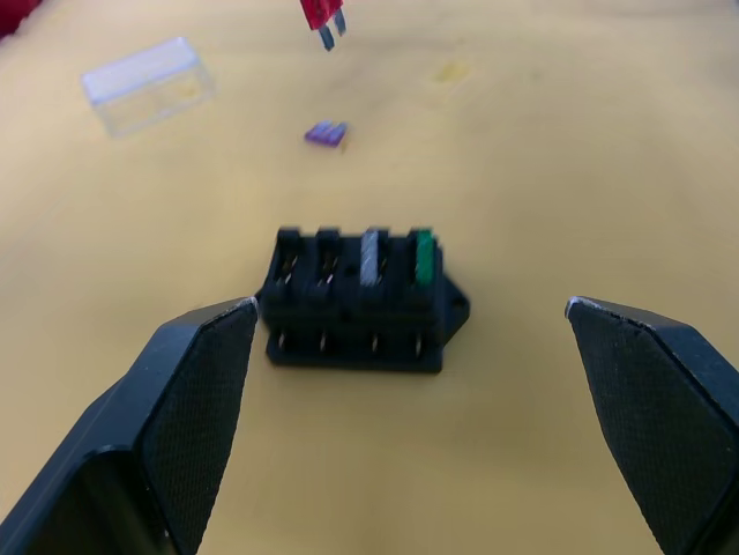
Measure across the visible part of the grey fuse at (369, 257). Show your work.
Actual size ~ 1.9 cm
Opposite edges: (369, 230), (369, 286)
Size in pixels = 286 - 230 = 56 px
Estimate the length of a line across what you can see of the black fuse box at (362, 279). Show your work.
Actual size ~ 4.7 cm
Opposite edges: (362, 232), (362, 368)
Size in pixels = 368 - 232 = 136 px
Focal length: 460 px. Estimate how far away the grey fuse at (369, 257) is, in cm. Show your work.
Depth = focal length * actual size / size in pixels = 460 * 1.9 / 56 = 15.6 cm
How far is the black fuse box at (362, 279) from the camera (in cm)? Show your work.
Depth = focal length * actual size / size in pixels = 460 * 4.7 / 136 = 15.9 cm
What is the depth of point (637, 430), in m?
0.08
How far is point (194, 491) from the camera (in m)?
0.07
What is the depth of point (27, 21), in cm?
37.3
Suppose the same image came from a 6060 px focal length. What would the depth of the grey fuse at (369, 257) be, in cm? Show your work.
Depth = focal length * actual size / size in pixels = 6060 * 1.9 / 56 = 205.6 cm
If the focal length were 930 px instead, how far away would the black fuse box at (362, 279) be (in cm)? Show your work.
Depth = focal length * actual size / size in pixels = 930 * 4.7 / 136 = 32.1 cm
